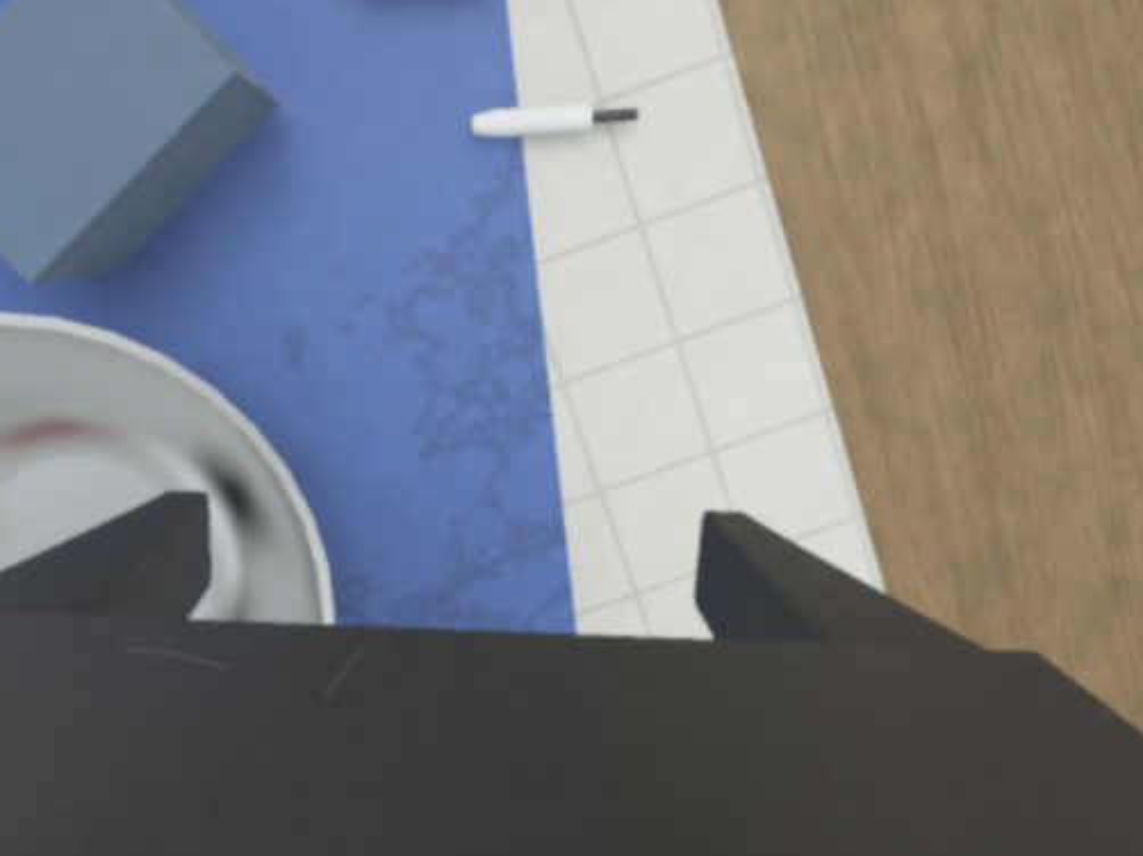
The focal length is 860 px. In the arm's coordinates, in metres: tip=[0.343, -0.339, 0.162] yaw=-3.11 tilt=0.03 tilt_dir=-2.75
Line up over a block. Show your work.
Block: at (80, 114)
Where the gripper would land: (446, 392)
Gap right in the picture: about -0.087 m
Gap up in the picture: about 0.073 m
Picture right, in the arm's axes = (cos(yaw), sin(yaw)) = (cos(-3.11), sin(-3.11)) = (-1.000, -0.032)
Picture up, in the arm's axes = (-sin(yaw), cos(yaw)) = (0.032, -1.000)
Move = gap right * picture right + gap up * picture up = -0.087 * (-1.000, -0.032) + 0.073 * (0.032, -1.000) = (0.089, -0.070) m
Goal = tip + move = (0.343, -0.339) + (0.089, -0.070) = (0.432, -0.409) m
Distance to move = sqrt(0.089^2 + (-0.070)^2) = 0.113 m
Lined up before moving (within 0.02 m)? 0.113 >= 0.02, so no
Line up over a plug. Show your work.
Plug: at (547, 119)
Where the gripper would land: (446, 392)
Gap right in the picture: about 0.027 m
Gap up in the picture: about 0.081 m
Picture right, in the arm's axes = (cos(yaw), sin(yaw)) = (cos(-3.11), sin(-3.11)) = (-1.000, -0.032)
Picture up, in the arm's axes = (-sin(yaw), cos(yaw)) = (0.032, -1.000)
Move = gap right * picture right + gap up * picture up = 0.027 * (-1.000, -0.032) + 0.081 * (0.032, -1.000) = (-0.024, -0.082) m
Goal = tip + move = (0.343, -0.339) + (-0.024, -0.082) = (0.319, -0.421) m
Distance to move = sqrt((-0.024)^2 + (-0.082)^2) = 0.085 m
Lined up before moving (within 0.02 m)? 0.085 >= 0.02, so no
